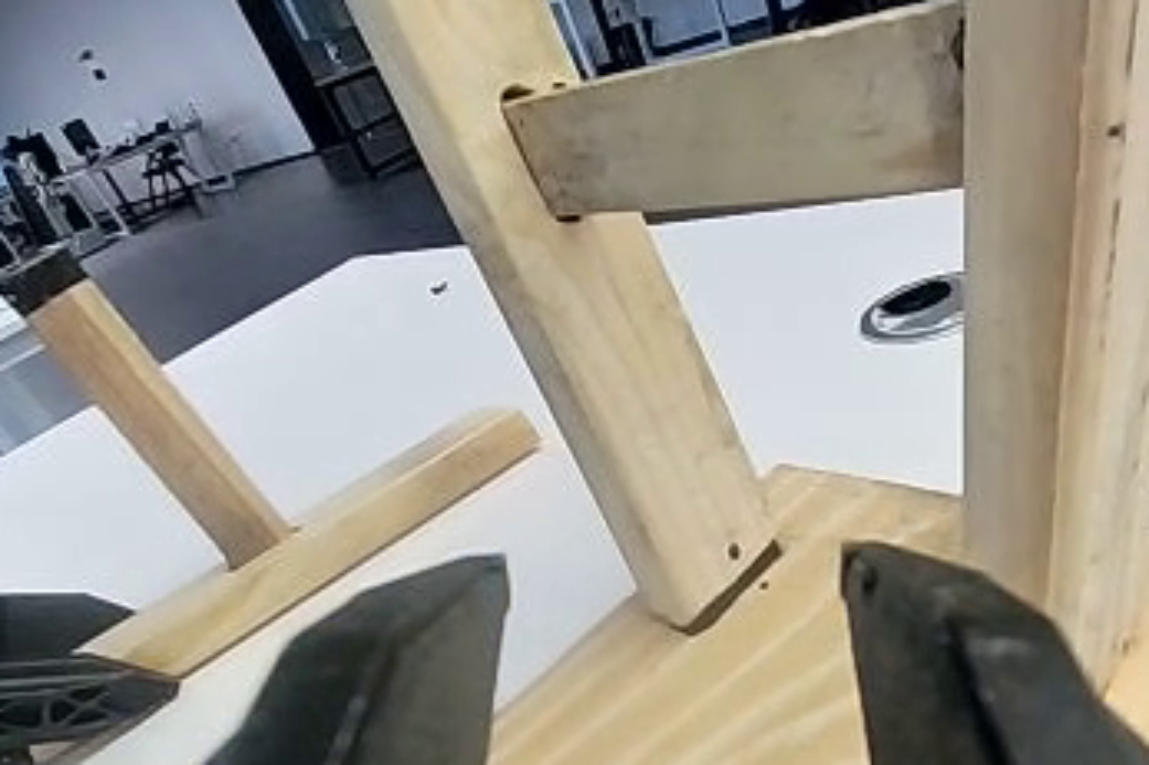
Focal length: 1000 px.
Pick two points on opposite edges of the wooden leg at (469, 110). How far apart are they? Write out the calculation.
Physical span ≈ 3.8 cm
Endpoints: (414, 137), (566, 65)
Span in pixels = √((566 − 414)² + (137 − 65)²) = 168 px
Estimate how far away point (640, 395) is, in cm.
23.9
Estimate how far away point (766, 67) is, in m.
0.17
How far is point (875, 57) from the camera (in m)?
0.16
